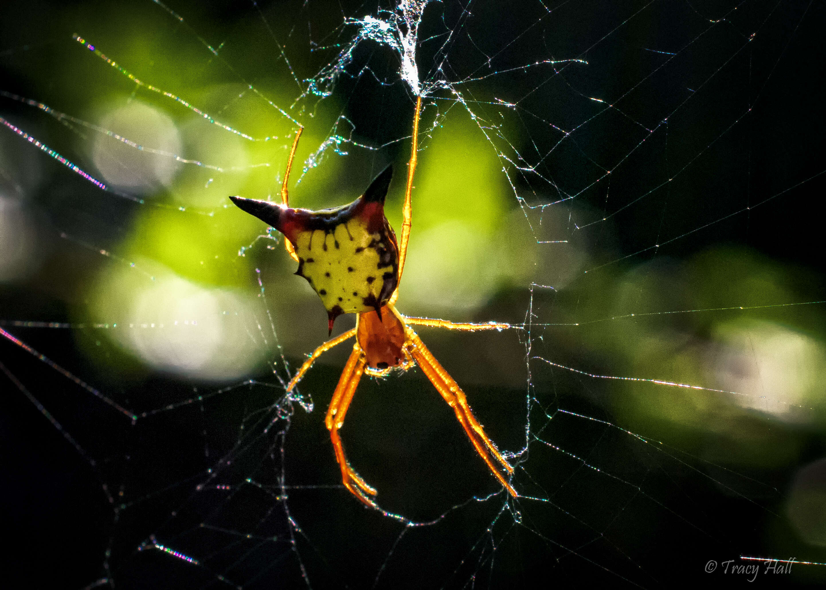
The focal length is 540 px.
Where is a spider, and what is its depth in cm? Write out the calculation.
Pixel: (372, 294)
Opposite edges: (299, 129), (514, 496)
Span in pixels = √((514 − 299)² + (496 − 129)²) = 425 px
True span ≈ 1.8 cm
Distance from the camera = focal length × true span ÷ span in pixels = 540 × 1.8 ÷ 425 = 2.3 cm
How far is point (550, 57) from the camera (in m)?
0.03
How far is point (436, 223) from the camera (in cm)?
3.2
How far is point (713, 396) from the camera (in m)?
0.03
